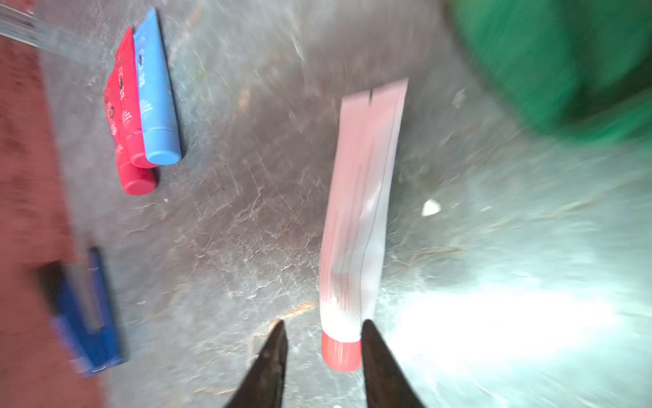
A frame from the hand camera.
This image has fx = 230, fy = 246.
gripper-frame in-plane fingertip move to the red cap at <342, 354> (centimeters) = 1 to the right, 5 down
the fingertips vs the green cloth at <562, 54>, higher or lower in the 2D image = lower
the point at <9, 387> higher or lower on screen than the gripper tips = lower
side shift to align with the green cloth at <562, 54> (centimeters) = 11 to the right
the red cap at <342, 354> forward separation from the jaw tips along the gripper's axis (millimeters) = 22
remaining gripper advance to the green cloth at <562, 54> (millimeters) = 63
